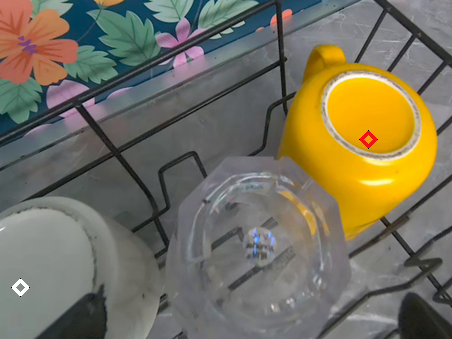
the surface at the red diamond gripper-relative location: 5.9 cm to the right, 1.9 cm up and 7.3 cm forward
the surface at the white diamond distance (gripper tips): 11.2 cm
